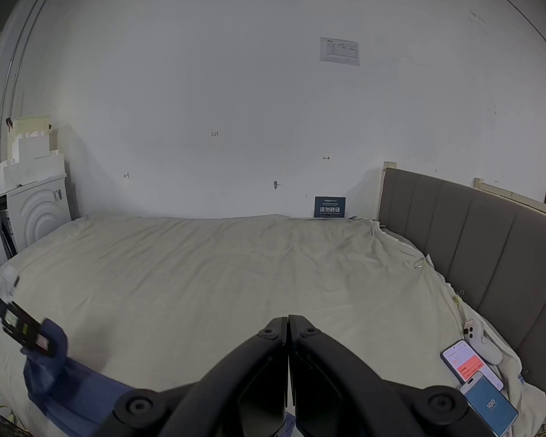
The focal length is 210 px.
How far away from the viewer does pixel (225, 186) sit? 46.5 inches
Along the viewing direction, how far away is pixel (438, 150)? 40.4 inches
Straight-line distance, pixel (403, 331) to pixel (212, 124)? 48.2 inches
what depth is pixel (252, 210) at 47.8 inches
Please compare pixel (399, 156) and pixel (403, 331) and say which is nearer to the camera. pixel (403, 331)
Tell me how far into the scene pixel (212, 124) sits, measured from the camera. 42.6 inches
